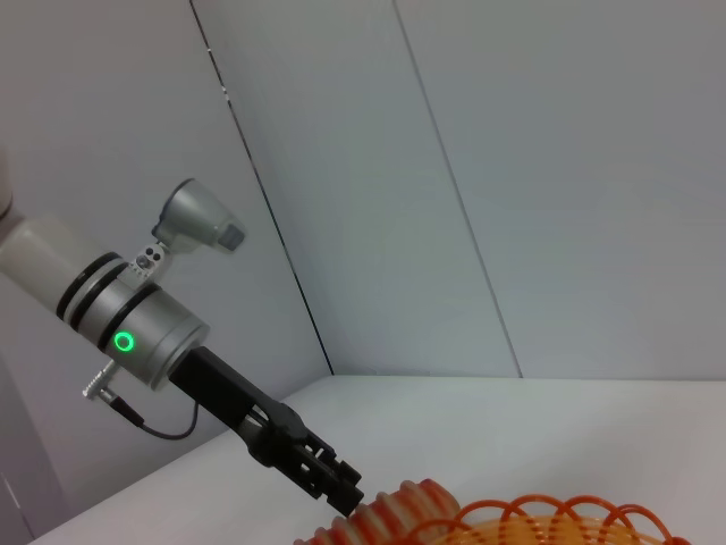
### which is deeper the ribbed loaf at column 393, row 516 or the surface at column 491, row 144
The surface at column 491, row 144.

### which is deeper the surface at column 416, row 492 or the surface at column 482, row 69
The surface at column 482, row 69.

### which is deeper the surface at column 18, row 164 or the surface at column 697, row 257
The surface at column 18, row 164.

